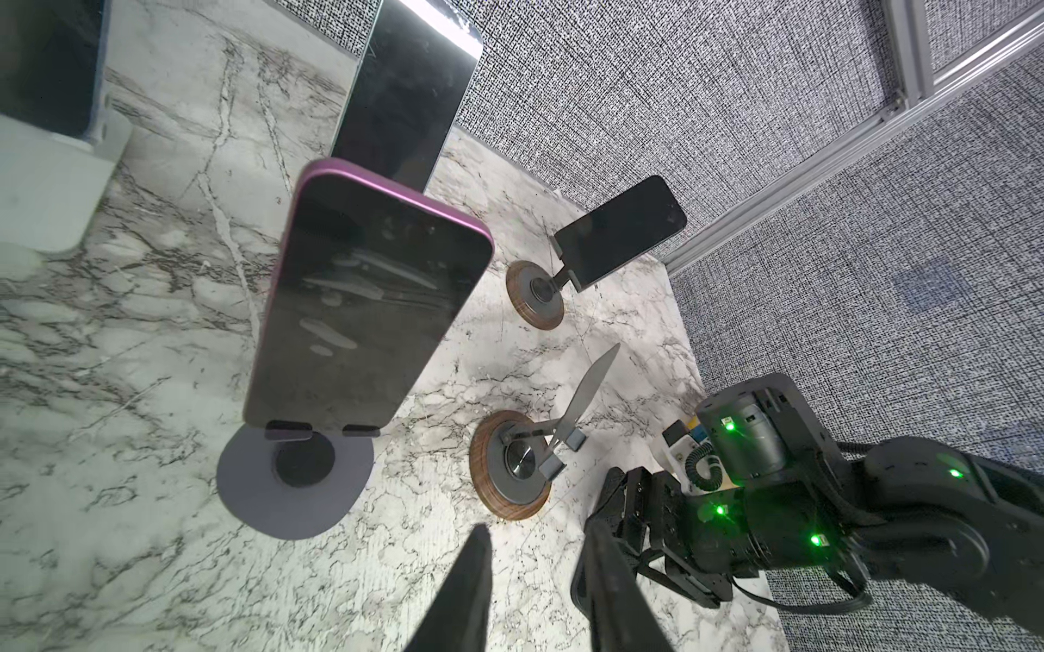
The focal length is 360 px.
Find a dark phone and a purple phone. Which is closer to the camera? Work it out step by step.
Dark phone: at (639, 218), depth ≈ 41.2 cm
Purple phone: at (386, 256), depth ≈ 13.5 cm
Compare the depths: 13.5 < 41.2
Closer: purple phone
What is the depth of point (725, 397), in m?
0.26
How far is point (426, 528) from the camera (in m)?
0.27
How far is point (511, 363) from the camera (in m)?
0.39
